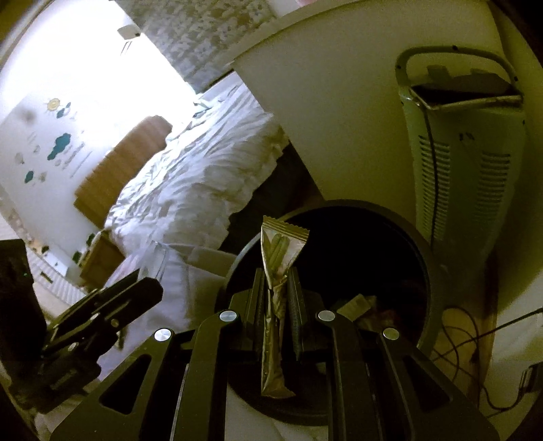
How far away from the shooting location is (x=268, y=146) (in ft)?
2.635

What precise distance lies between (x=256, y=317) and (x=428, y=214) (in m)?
0.370

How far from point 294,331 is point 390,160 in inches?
18.81

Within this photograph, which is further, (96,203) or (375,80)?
(96,203)

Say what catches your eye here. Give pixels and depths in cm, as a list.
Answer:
- long foil snack wrapper (283, 244): 13.0 cm
- cup (158, 261): 29.0 cm

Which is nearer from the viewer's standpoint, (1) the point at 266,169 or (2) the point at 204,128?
(1) the point at 266,169

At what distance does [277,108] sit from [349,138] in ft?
0.598

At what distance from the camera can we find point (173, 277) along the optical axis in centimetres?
25.8

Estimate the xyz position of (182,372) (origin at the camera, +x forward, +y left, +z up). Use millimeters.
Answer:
(63, 37, -58)

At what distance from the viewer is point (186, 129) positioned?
2.066m

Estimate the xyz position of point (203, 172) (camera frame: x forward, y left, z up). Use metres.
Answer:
(0.687, 0.245, 0.188)

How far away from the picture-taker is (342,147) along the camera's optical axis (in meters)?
0.461

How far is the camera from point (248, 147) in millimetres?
747

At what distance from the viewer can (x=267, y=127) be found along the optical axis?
2.628 ft

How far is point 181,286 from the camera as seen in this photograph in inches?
9.64

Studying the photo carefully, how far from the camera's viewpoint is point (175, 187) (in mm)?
731

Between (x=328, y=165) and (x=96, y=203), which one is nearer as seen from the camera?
(x=328, y=165)

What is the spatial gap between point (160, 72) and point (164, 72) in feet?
0.215
